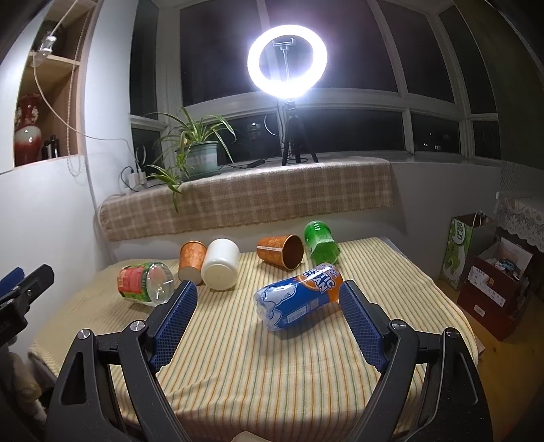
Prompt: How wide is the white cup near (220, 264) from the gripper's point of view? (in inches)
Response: Best guess: 2.5 in.

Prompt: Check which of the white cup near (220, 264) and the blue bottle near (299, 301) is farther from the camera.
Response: That's the white cup.

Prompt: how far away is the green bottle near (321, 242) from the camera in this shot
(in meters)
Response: 0.407 m, roughly.

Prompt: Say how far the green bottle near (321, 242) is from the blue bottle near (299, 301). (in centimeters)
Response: Close to 17.1 cm.

